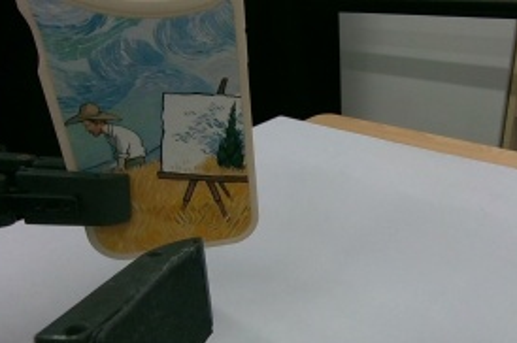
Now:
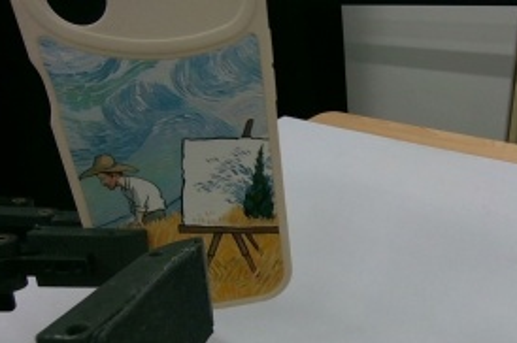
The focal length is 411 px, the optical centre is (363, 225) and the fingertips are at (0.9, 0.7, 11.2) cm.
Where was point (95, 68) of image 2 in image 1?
[82, 22]
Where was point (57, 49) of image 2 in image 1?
[46, 2]
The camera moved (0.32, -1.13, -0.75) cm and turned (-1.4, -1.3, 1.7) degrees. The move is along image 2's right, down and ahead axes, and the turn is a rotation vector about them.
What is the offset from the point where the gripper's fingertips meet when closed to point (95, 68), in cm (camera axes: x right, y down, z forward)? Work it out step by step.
In image 1: (82, 22)
Lens distortion: small
Without the rotation = (82, 22) rotated by (1.4, 1.3, -1.7) degrees = (86, 21)
Parallax in y = 21 - 68 = -47 px
Pixels from centre = 21 - 225 = -204 px
Depth = (focal length * move down - pixels from centre * move ahead) / parallax = (411 * (-1.13) - (-204) * (-0.75)) / (-47) = (-464.43 - 153) / (-47) = -617.43 / (-47) = 13.1 cm
Right of the camera = (x - centre x) * depth / focal length = (95 - 363) * 13.1 / 411 = -8.5 cm
Down from the camera = (y - centre y) * depth / focal length = (68 - 225) * 13.1 / 411 = -5.0 cm
From the fingertips = (right, down, depth) - fingertips = (-8.5, -5.0, 13.1) - (0.9, 0.7, 11.2) = (-9.4, -5.7, 1.9) cm
Between the fingers? no
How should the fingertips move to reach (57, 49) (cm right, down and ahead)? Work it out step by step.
In image 1: (46, 2)
Lens distortion: small
Without the rotation = (46, 2) rotated by (1.4, 1.3, -1.7) degrees = (50, 2)
Parallax in y = 2 - 49 = -47 px
Pixels from centre = 2 - 225 = -223 px
Depth = (focal length * move down - pixels from centre * move ahead) / parallax = (411 * (-1.13) - (-223) * (-0.75)) / (-47) = (-464.43 - 167.25) / (-47) = -631.68 / (-47) = 13.4 cm
Right of the camera = (x - centre x) * depth / focal length = (57 - 363) * 13.4 / 411 = -10.0 cm
Down from the camera = (y - centre y) * depth / focal length = (49 - 225) * 13.4 / 411 = -5.7 cm
From the fingertips = (right, down, depth) - fingertips = (-10.0, -5.7, 13.4) - (0.9, 0.7, 11.2) = (-10.9, -6.4, 2.2) cm
Between the fingers? no
